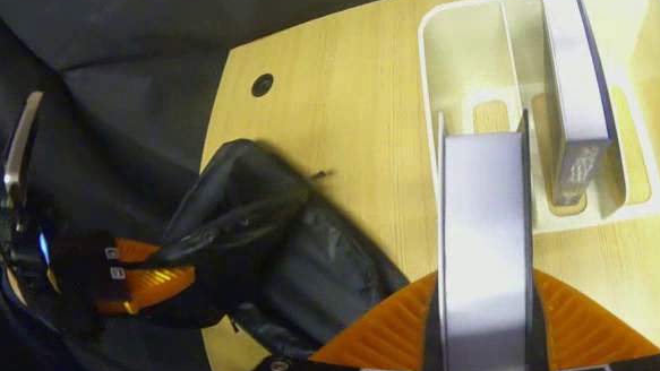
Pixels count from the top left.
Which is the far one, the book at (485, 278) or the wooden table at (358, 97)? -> I think the wooden table.
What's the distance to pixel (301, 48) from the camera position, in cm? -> The depth is 69.4 cm.
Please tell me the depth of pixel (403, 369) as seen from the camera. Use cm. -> That's 8.7 cm.
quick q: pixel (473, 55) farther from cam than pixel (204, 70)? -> No
